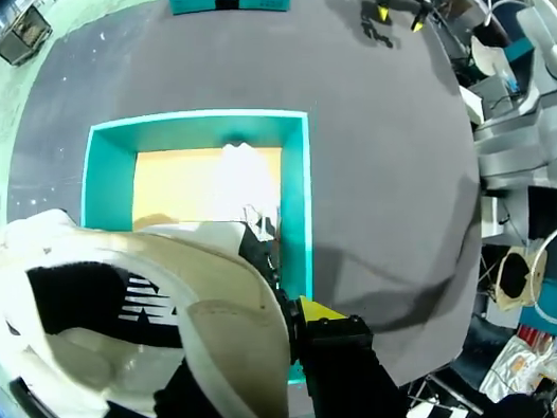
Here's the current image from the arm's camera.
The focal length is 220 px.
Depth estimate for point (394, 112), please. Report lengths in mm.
Somewhere near 440 mm.
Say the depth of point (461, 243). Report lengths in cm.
Its depth is about 46.0 cm.
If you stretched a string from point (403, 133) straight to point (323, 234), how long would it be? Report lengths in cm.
approx 30.7 cm
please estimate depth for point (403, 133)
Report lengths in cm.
I'd estimate 44.1 cm.
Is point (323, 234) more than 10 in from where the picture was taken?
yes
